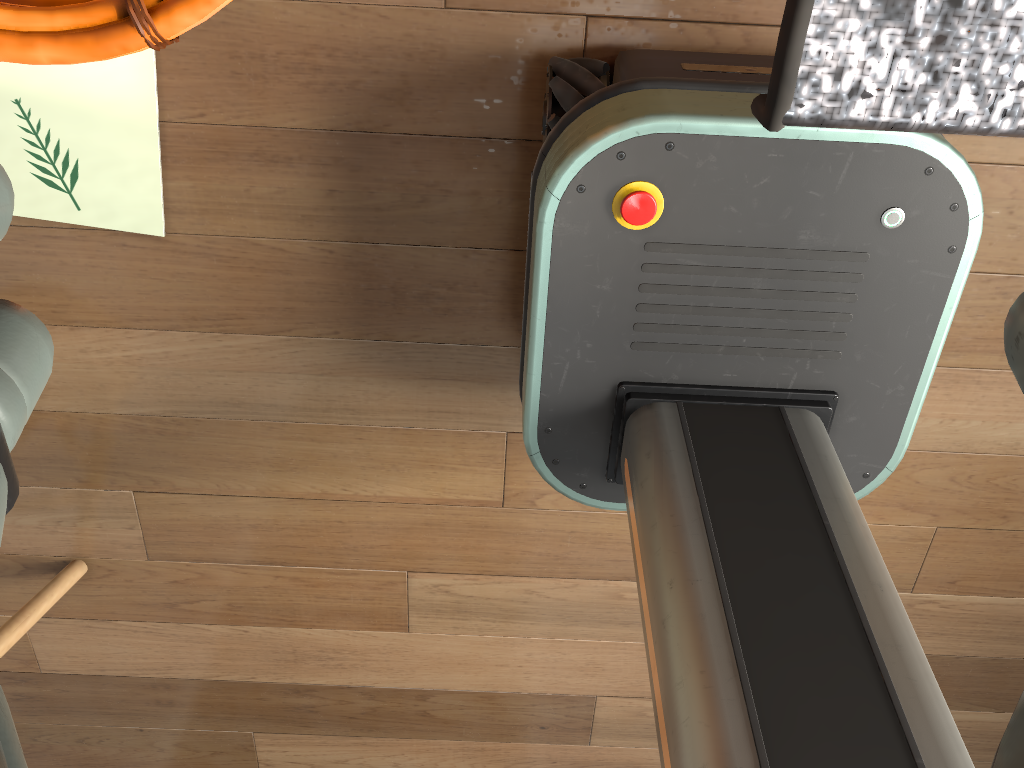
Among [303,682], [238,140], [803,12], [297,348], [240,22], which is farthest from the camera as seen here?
[303,682]

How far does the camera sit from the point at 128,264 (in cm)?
119.7

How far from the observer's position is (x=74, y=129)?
109.6cm

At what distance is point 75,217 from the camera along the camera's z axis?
3.796ft

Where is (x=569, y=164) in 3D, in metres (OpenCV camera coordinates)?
(0.052, -0.198, 0.858)

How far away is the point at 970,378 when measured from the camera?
1277mm

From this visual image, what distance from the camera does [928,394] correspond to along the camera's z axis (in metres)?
1.292

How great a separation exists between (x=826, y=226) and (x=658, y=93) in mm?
200

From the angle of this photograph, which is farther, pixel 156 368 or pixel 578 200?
pixel 156 368

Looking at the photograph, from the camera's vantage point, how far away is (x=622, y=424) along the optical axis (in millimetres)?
994

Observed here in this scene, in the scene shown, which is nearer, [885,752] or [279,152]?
[885,752]

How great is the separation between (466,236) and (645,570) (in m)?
0.517

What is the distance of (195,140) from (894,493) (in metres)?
1.066

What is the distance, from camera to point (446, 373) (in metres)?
1.283

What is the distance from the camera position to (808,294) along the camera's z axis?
92.5 centimetres

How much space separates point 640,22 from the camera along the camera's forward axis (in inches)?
40.42

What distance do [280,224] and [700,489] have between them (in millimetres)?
619

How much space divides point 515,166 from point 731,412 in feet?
1.282

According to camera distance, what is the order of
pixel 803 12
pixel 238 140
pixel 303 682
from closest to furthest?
pixel 803 12 < pixel 238 140 < pixel 303 682

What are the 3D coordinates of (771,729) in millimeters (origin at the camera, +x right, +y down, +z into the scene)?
(178, 237, 652)

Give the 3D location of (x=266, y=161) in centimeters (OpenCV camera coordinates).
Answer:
(-28.9, -26.2, 112.0)

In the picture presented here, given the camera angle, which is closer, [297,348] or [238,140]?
[238,140]

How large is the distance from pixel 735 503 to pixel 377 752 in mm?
1158
